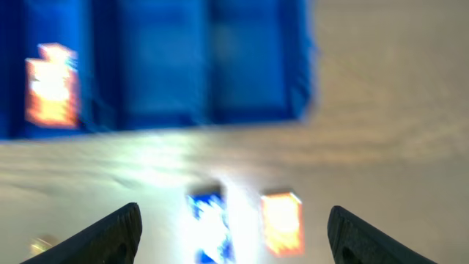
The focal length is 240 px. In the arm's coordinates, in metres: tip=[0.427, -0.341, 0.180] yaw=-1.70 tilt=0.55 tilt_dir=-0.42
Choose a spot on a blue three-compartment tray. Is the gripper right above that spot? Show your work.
Blue three-compartment tray: at (186, 63)
Where the gripper would land: (212, 170)
Error right in the picture: about -0.032 m
Error up in the picture: about 0.125 m
Picture right, in the arm's axes = (cos(yaw), sin(yaw)) = (cos(-1.70), sin(-1.70)) = (-0.129, -0.992)
Picture up, in the arm's axes = (-sin(yaw), cos(yaw)) = (0.992, -0.129)
Move = error right * picture right + error up * picture up = -0.032 * (-0.129, -0.992) + 0.125 * (0.992, -0.129) = (0.128, 0.016) m
Goal = tip + move = (0.427, -0.341) + (0.128, 0.016) = (0.555, -0.325) m
Length of the move = sqrt(0.128^2 + 0.016^2) = 0.129 m
Lined up (within 0.02 m)? 0.129 >= 0.02, so no
